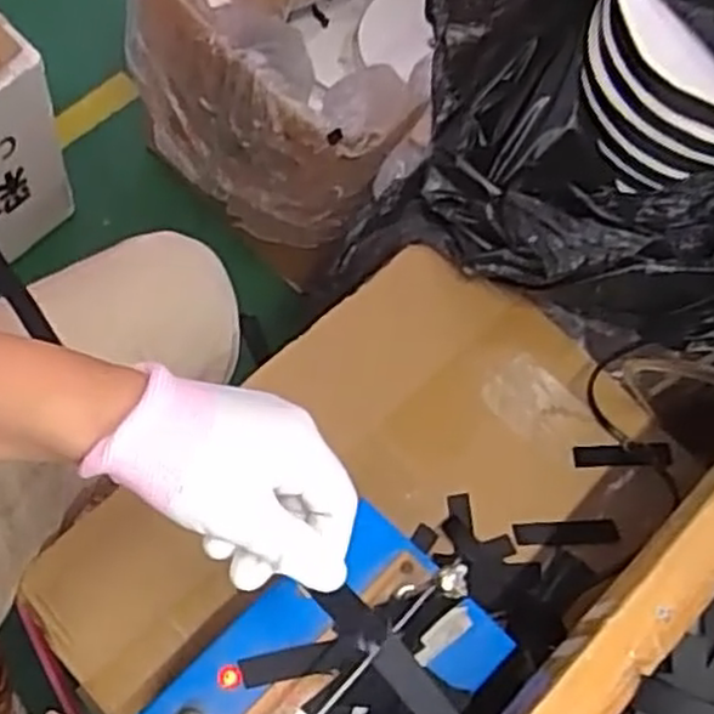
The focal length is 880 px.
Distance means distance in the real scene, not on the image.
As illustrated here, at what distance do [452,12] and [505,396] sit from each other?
13.22 inches

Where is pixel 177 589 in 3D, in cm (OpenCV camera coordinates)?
(-12.1, 15.7, 57.0)

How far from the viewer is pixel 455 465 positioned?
636 mm

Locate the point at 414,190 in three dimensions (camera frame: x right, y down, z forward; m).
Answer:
(0.042, -0.133, 0.752)

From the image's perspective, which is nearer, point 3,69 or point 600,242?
point 600,242

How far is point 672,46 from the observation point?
2.250 feet

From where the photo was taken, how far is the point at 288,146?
949mm

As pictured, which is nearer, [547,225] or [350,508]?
[350,508]

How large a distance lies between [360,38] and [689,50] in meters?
0.677

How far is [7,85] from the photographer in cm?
90.8

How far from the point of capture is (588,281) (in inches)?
25.50

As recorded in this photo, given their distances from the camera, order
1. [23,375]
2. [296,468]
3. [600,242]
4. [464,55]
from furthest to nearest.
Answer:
1. [464,55]
2. [600,242]
3. [296,468]
4. [23,375]

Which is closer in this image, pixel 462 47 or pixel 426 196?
pixel 426 196

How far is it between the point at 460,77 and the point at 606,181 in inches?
5.92

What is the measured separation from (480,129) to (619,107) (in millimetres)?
101

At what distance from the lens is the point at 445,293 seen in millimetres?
686

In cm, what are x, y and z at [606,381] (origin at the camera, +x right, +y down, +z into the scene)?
(17.7, 2.1, 67.6)

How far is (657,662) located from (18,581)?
0.382 meters

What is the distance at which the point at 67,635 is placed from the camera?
0.540m

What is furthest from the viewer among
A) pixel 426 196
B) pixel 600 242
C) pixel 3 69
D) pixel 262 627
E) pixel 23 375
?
pixel 3 69

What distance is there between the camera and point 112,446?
1.094 ft

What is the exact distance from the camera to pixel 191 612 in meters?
0.565

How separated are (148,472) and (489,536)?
1.119 feet
